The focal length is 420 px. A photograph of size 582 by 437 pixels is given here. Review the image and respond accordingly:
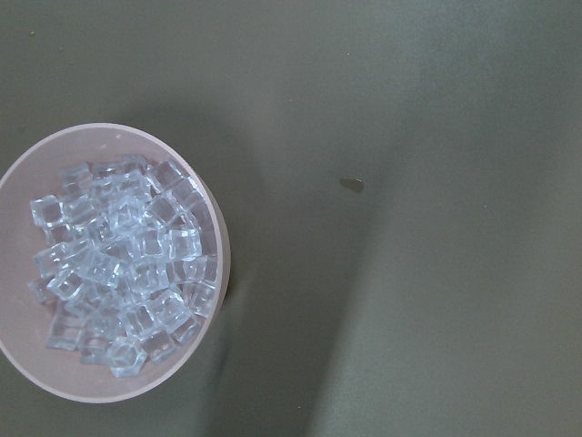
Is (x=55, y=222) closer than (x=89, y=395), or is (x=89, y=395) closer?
(x=89, y=395)

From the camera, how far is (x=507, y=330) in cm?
33.4

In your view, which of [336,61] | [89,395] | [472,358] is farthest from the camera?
[336,61]

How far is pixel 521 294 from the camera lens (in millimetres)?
333

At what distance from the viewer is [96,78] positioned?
0.42 metres

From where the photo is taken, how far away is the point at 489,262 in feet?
1.11

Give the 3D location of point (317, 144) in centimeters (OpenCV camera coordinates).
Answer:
(2.3, -6.5, 37.3)

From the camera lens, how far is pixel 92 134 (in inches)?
12.58

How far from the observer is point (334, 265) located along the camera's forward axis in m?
0.36

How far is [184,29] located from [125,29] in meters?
0.06

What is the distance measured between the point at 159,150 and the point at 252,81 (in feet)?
0.40

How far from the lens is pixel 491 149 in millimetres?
344

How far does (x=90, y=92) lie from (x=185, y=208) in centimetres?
18.9

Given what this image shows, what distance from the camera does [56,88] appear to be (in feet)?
1.41

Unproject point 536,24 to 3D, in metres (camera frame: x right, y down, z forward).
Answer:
(0.200, -0.158, 0.342)

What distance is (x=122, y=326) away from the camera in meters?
0.34

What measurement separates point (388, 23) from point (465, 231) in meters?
0.19

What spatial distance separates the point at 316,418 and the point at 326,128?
25.0 centimetres

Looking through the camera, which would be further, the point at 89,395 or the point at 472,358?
the point at 472,358

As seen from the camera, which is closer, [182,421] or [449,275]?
[449,275]

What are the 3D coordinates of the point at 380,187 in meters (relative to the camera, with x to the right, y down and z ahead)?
(0.076, -0.026, 0.360)

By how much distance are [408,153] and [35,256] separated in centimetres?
32.6

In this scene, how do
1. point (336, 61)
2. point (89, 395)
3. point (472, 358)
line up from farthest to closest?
point (336, 61) → point (472, 358) → point (89, 395)
